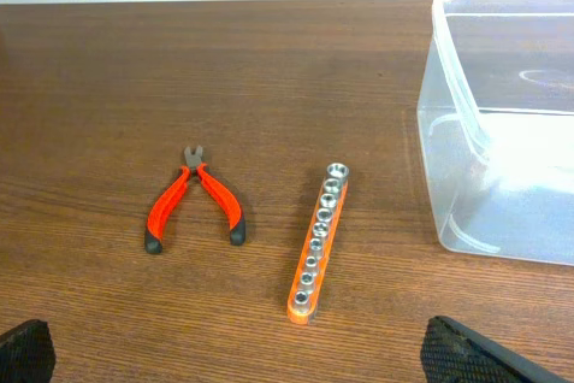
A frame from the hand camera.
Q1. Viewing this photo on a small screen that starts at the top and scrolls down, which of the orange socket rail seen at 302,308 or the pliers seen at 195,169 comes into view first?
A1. the pliers

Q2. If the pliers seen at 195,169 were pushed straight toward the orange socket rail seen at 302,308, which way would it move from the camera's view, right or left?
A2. right

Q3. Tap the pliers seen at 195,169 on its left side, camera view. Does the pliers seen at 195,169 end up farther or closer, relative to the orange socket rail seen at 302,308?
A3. closer

